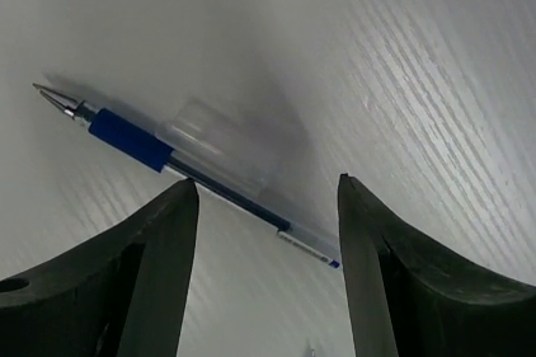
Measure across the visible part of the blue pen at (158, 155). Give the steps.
Real span ≈ 10.7 cm
Edge pixels: (33, 84), (291, 230)
Span in the image = √((291 - 33)² + (230 - 84)²) = 296 px
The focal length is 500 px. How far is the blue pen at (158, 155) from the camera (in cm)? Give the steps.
Distance = focal length · real span / span in the image = 500 · 10.7 / 296 = 18.1 cm
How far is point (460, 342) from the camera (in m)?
0.050
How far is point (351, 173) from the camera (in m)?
0.184
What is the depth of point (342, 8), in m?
0.175
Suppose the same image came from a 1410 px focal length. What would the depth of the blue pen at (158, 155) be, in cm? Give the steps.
Distance = focal length · real span / span in the image = 1410 · 10.7 / 296 = 51.0 cm
